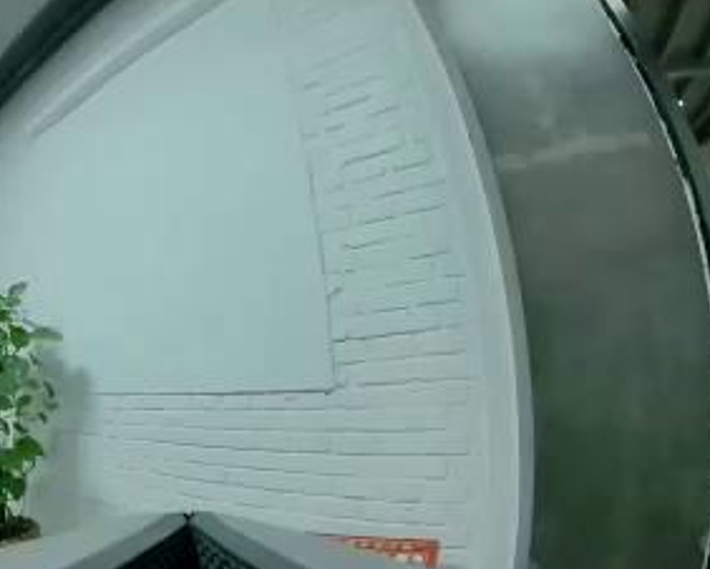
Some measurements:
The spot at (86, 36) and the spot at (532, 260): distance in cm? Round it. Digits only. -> 250
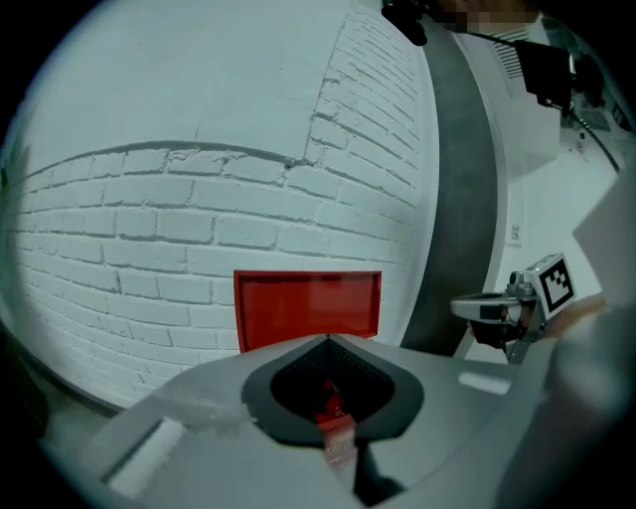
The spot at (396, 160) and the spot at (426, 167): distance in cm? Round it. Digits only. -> 15
